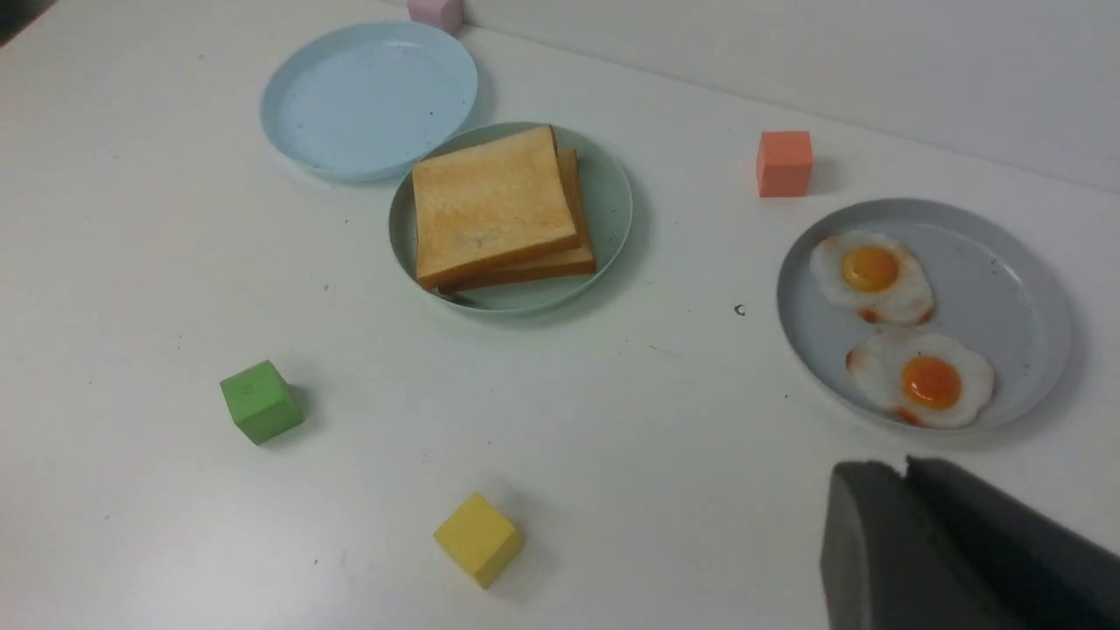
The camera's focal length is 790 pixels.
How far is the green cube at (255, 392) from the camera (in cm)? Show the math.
Actual size ≈ 4.8 cm
Opposite edges: (244, 370), (277, 435)
Apparent size = √((277 − 244)² + (435 − 370)²) = 73 px
Depth = focal length × actual size / apparent size = 790 × 4.8 / 73 = 51.9 cm
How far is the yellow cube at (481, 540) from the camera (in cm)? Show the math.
Actual size ≈ 4.4 cm
Opposite edges: (453, 512), (506, 565)
Apparent size = √((506 − 453)² + (565 − 512)²) = 75 px
Depth = focal length × actual size / apparent size = 790 × 4.4 / 75 = 46.3 cm
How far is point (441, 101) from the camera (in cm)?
69.6
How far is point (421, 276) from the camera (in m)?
0.554
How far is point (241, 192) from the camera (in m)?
0.659
